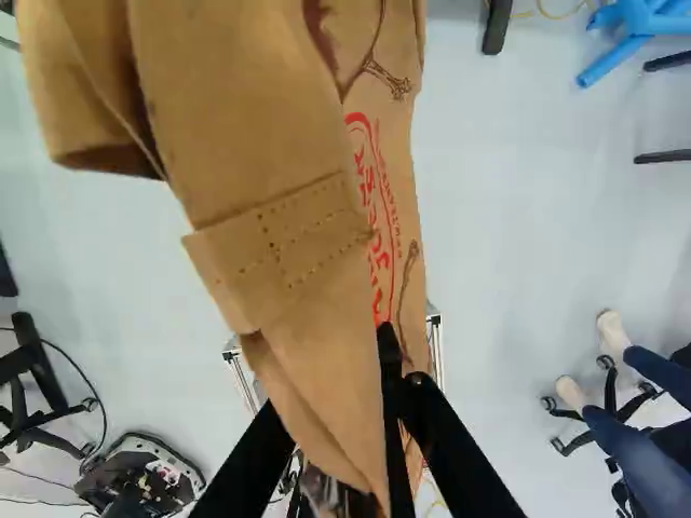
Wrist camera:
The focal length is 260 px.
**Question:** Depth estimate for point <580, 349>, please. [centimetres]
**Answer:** Estimated at 138.4 centimetres.

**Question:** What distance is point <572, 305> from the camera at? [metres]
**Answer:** The camera is 1.294 metres from point <572, 305>.

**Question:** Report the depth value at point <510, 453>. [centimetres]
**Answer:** The depth is 160.7 centimetres.

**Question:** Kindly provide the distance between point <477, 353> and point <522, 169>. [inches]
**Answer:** Straight line: 35.8 inches.

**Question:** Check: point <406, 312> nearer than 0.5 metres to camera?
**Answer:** yes

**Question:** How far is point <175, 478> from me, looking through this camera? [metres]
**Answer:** Roughly 1.401 metres.

